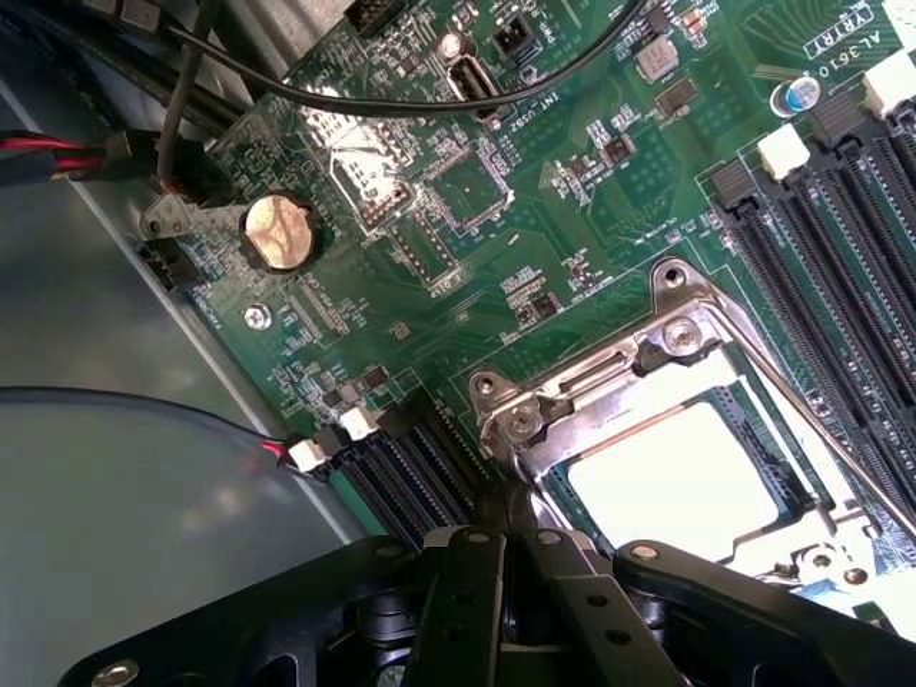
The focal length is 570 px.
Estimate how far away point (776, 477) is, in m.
0.141
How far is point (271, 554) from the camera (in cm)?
15.2
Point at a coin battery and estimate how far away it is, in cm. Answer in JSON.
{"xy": [279, 234], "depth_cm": 15.2}
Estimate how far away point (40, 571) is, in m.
0.106
